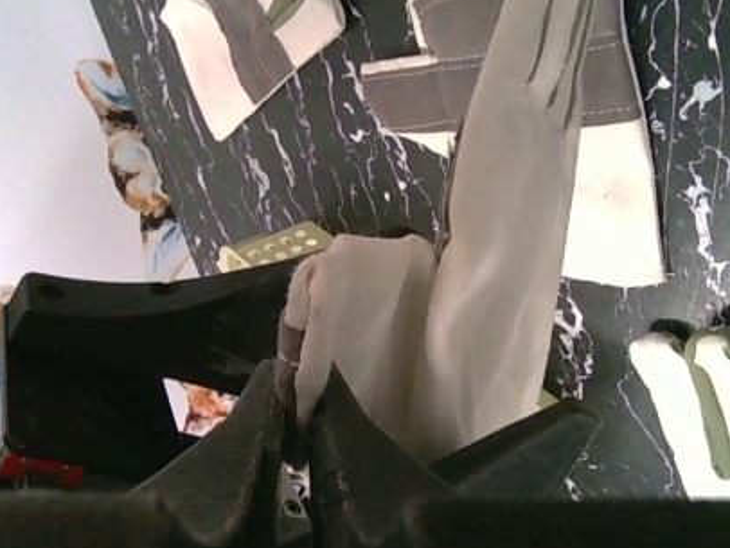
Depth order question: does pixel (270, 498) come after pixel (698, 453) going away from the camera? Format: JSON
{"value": false}

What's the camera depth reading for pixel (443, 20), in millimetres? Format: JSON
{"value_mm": 388}

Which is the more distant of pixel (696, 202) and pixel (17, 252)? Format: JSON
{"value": "pixel (17, 252)"}

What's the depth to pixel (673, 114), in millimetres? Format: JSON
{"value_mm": 327}

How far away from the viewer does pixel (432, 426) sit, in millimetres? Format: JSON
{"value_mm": 158}

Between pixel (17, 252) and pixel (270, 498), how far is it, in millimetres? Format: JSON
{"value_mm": 817}

